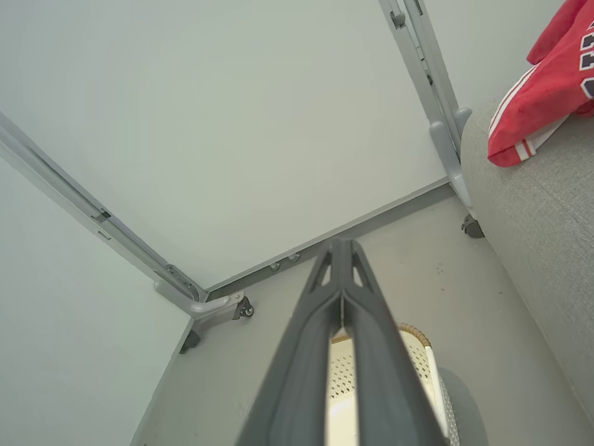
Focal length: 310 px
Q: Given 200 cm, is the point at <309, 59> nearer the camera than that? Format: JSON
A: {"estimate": true}
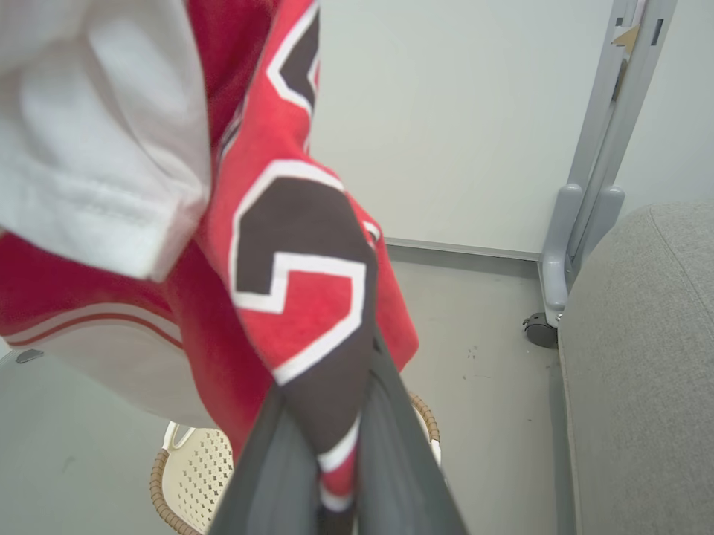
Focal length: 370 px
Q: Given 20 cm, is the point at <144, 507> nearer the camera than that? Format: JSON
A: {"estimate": false}
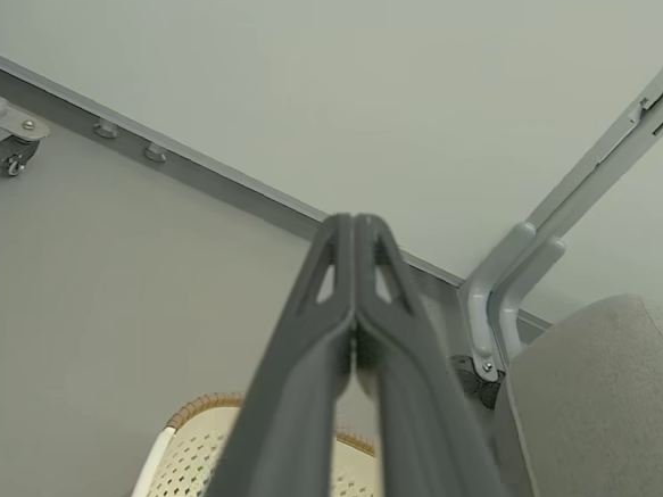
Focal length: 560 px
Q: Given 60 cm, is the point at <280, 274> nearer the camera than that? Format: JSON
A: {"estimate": false}
